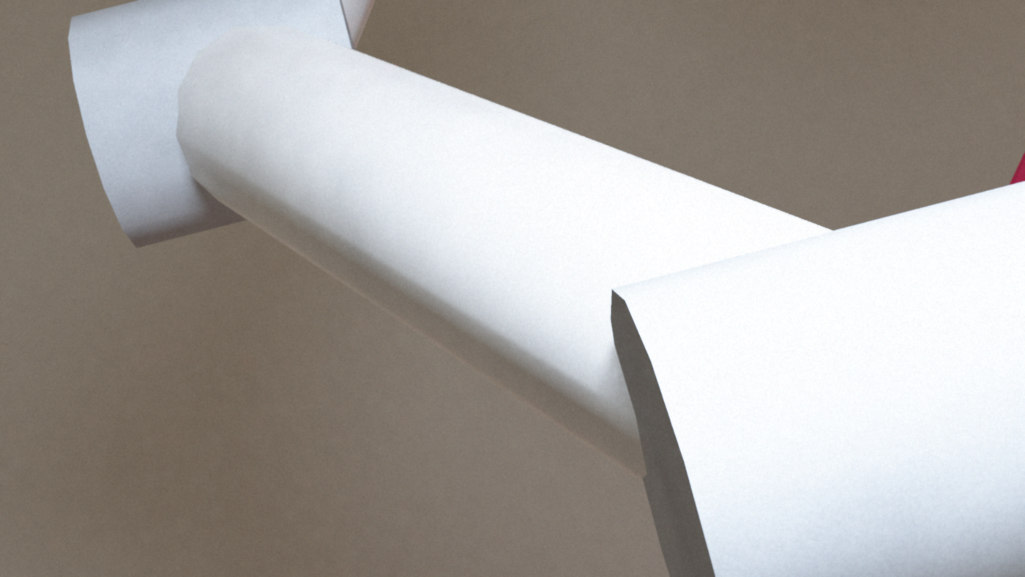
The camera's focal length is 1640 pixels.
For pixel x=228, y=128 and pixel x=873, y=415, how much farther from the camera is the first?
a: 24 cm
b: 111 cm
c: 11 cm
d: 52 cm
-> a: 24 cm
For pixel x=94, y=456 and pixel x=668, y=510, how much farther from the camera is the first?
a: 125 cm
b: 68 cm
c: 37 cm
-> a: 125 cm
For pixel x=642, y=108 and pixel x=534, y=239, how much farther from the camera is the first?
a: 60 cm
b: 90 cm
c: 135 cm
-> c: 135 cm
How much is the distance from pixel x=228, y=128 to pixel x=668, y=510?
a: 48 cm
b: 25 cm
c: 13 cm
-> b: 25 cm
